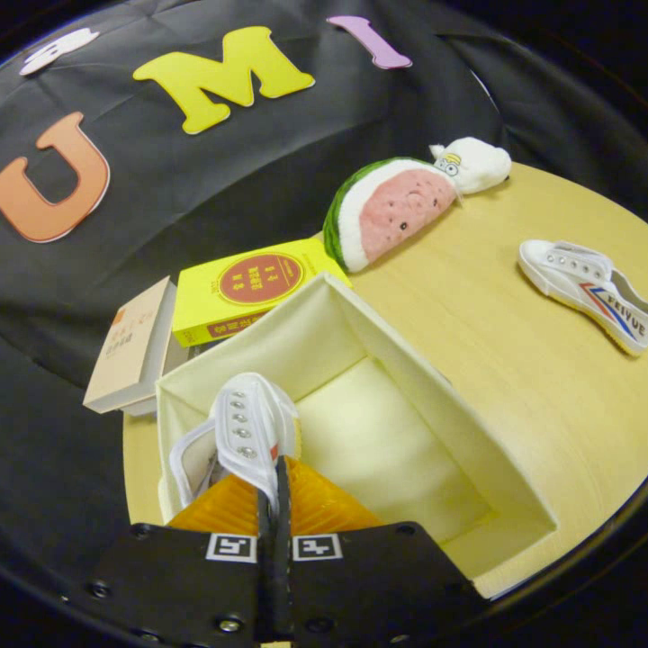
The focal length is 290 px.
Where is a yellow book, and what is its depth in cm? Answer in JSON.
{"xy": [230, 289], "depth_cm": 43.2}
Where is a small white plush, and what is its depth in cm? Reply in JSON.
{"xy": [474, 160], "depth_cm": 37.5}
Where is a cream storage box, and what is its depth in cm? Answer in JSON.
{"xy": [399, 442], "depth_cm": 25.2}
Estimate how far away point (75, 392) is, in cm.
70.1
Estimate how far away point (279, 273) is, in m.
0.437
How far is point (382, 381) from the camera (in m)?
0.302
